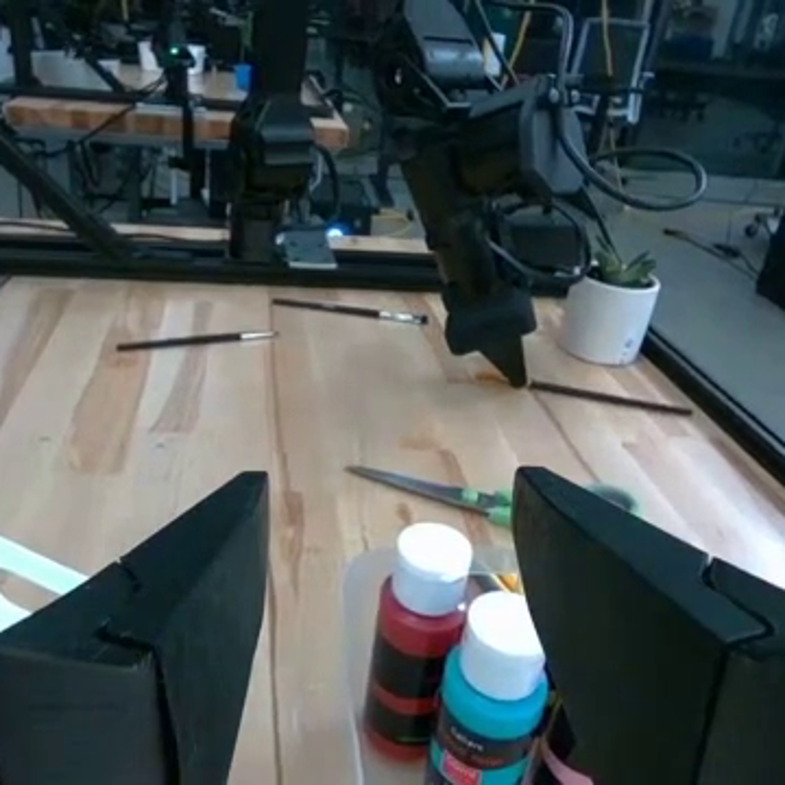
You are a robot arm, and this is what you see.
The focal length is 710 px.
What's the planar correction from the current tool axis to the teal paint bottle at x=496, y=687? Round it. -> Right 2 inches, then down 5 inches
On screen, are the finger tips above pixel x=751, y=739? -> Yes
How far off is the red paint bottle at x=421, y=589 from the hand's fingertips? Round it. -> 6 inches
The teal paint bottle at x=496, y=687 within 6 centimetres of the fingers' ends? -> No
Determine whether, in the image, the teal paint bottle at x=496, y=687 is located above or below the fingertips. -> Below
